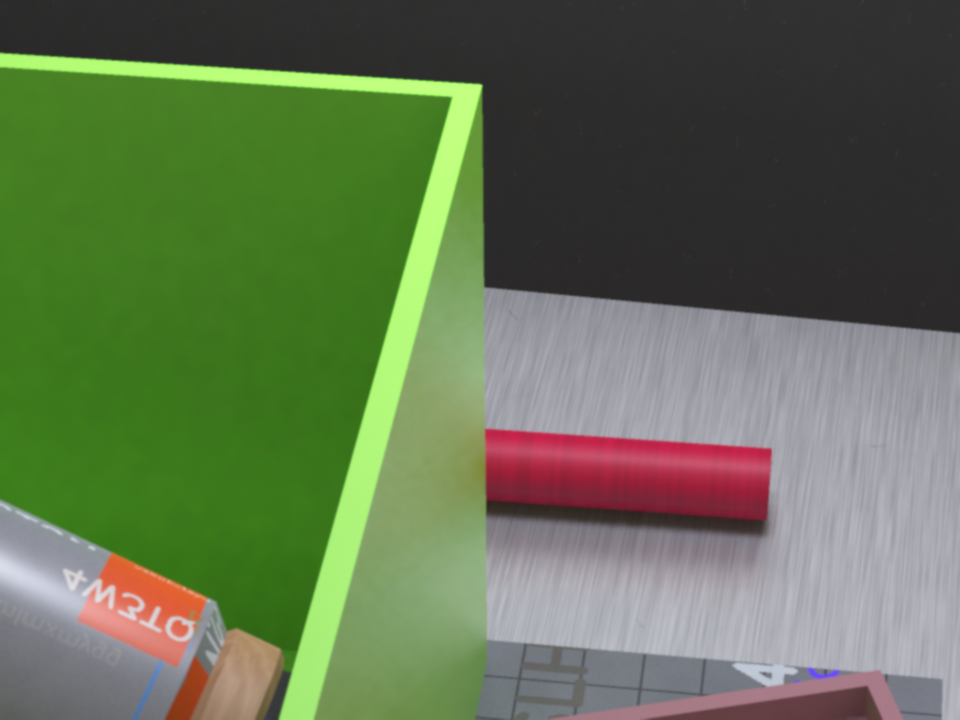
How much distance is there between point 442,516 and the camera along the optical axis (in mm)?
816

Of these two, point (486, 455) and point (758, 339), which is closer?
point (486, 455)

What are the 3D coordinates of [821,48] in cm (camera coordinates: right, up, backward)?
(14.1, 12.8, -120.5)

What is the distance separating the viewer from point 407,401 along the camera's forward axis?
729mm

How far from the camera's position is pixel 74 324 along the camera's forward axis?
2.933ft

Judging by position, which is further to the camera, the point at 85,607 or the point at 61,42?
the point at 61,42

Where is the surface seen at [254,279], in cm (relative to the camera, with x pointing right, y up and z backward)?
(-6.7, 2.4, -87.4)

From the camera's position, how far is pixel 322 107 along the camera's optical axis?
32.87 inches

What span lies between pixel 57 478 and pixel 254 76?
0.17 metres

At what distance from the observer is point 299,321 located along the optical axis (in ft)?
2.89

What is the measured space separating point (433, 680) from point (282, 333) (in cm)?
12.5

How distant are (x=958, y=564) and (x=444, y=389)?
0.890 feet

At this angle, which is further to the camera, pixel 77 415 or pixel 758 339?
pixel 758 339

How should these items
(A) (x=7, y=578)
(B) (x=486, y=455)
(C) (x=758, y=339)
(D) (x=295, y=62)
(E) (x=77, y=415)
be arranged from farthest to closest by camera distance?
(D) (x=295, y=62) → (C) (x=758, y=339) → (B) (x=486, y=455) → (E) (x=77, y=415) → (A) (x=7, y=578)

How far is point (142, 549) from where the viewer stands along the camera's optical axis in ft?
3.10

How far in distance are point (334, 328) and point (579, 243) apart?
414 millimetres

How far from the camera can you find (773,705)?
0.93 m

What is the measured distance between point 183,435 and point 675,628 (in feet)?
0.59

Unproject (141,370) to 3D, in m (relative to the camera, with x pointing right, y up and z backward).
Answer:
(-0.104, -0.003, -0.901)

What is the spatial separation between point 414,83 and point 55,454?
0.18 meters

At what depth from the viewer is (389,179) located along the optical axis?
846 millimetres

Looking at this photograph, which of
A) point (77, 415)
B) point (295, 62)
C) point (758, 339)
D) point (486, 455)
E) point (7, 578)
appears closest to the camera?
point (7, 578)

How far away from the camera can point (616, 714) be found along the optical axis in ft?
3.02
